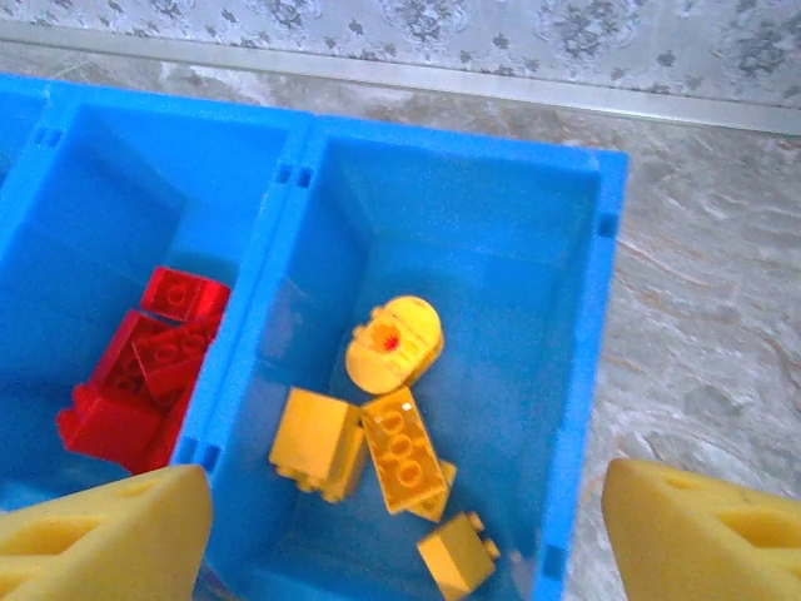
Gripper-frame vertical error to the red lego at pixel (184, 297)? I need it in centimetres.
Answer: down by 6.5
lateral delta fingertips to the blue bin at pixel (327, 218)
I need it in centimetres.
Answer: left by 4.0
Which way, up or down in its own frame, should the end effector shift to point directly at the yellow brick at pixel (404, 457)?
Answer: down
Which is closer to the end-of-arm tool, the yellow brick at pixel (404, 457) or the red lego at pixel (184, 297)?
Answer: yellow brick
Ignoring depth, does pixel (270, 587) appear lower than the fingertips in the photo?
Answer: yes
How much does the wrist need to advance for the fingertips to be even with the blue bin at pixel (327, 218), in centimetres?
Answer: 18.7
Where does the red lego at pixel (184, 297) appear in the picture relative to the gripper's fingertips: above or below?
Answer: above
